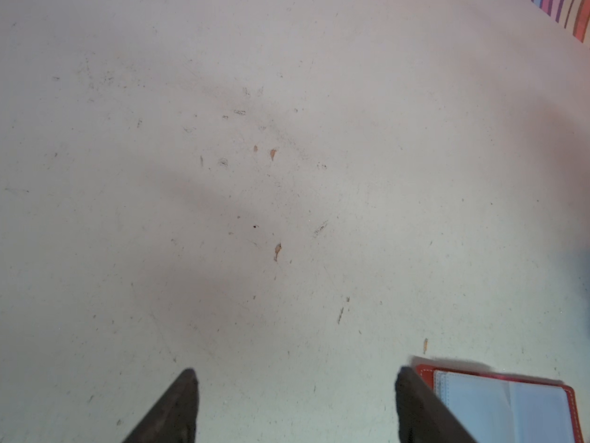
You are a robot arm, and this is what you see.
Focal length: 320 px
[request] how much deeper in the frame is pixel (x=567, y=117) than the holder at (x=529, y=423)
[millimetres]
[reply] ~156mm
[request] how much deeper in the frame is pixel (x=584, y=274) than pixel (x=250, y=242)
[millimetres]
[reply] ~115mm
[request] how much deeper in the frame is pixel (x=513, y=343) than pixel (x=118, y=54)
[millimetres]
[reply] ~57mm
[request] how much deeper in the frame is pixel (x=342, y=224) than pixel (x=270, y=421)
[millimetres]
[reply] ~48mm
